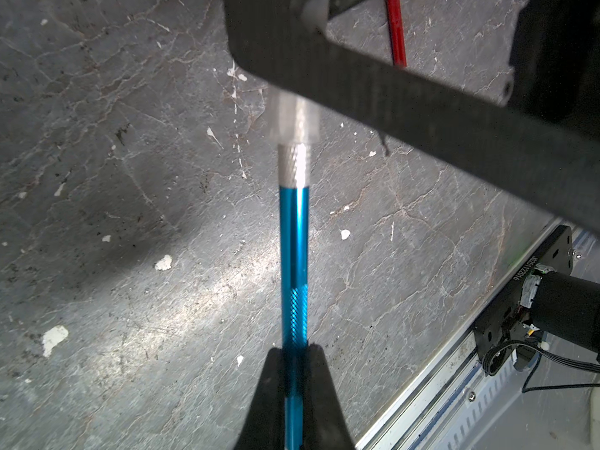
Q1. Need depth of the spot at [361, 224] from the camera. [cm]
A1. 20.2 cm

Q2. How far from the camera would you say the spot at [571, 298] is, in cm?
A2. 29.1 cm

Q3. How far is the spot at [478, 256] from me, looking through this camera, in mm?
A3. 285 mm

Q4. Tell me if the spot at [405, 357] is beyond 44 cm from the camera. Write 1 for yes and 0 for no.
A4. 0

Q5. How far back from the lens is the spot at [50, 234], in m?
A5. 0.117 m

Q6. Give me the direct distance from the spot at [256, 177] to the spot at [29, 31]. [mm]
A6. 105 mm

